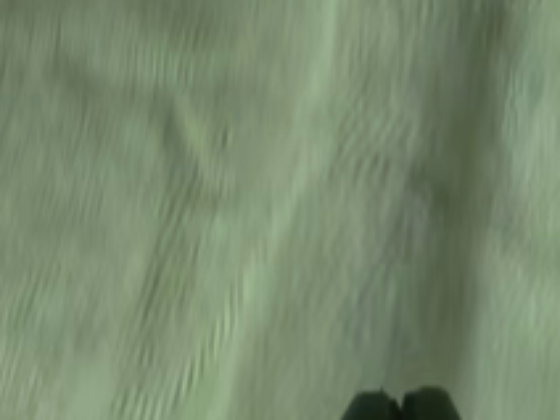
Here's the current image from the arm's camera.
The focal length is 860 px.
the camera and point (418, 283) more than 6 centimetres apart?
[a] No
[b] Yes
Answer:
b
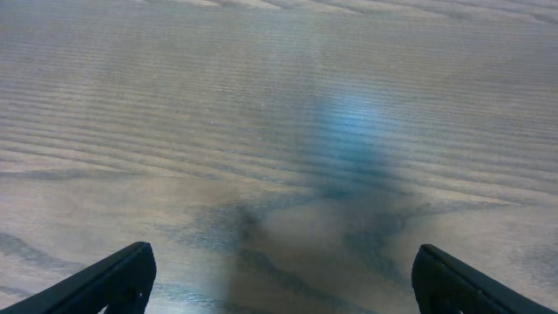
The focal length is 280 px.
the camera and point (185, 131) more than 50 centimetres apart?
[a] Yes
[b] No
Answer:
b
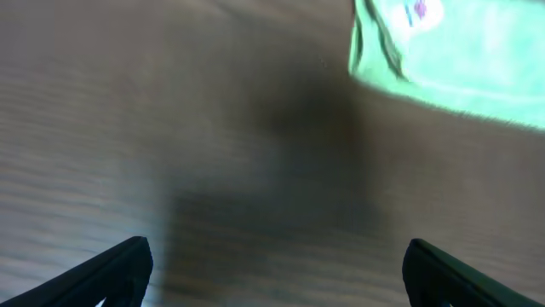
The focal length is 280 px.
the camera and point (87, 30) more than 9.6 centimetres apart?
[a] Yes
[b] No
Answer:
a
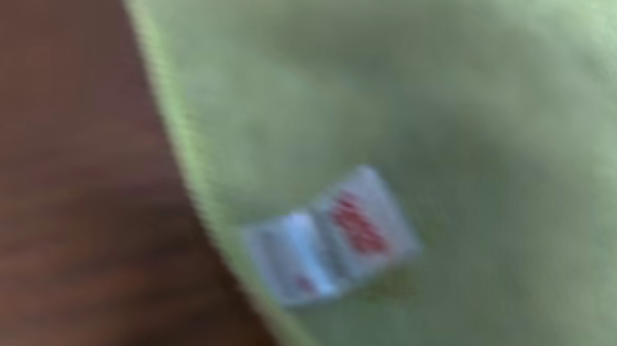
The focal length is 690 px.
the camera and point (596, 30) more than 11 centimetres apart?
[a] No
[b] Yes
Answer:
b
